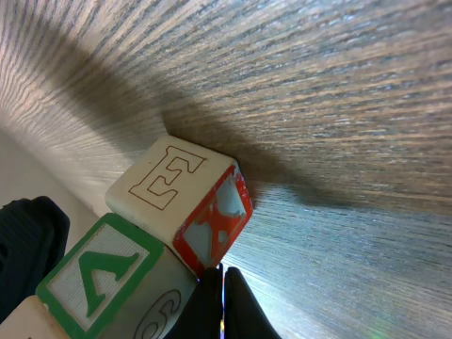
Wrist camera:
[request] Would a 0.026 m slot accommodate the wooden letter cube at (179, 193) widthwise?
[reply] no
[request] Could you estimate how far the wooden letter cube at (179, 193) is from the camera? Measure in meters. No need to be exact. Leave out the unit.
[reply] 0.08
